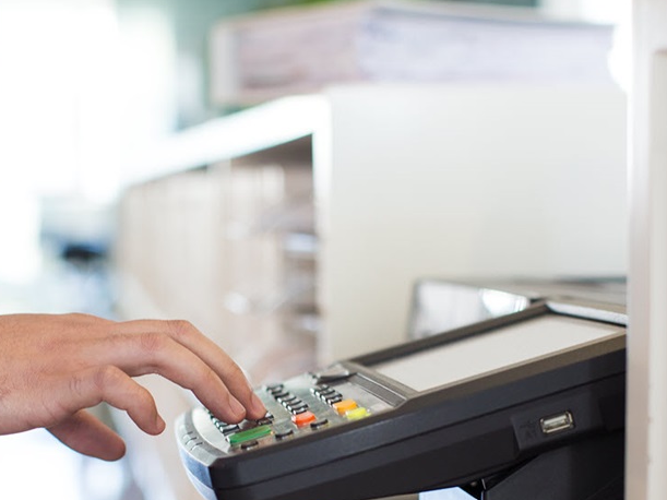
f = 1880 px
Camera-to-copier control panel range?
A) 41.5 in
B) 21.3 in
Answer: A
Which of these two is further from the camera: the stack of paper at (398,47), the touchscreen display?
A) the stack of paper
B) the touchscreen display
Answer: A
